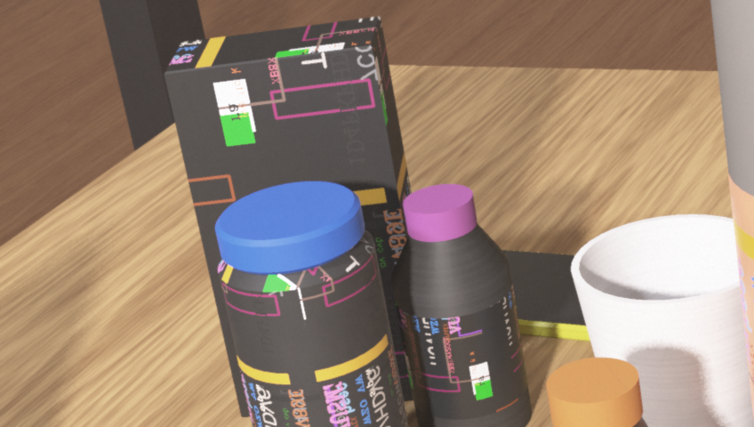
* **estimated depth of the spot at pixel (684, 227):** 78 centimetres.
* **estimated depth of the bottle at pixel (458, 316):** 81 centimetres.
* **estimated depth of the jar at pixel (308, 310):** 74 centimetres.
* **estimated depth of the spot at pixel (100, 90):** 351 centimetres.
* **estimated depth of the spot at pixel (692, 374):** 73 centimetres.
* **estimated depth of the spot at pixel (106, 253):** 110 centimetres.
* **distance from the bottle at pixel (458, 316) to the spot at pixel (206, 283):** 26 centimetres.
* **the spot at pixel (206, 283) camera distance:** 104 centimetres.
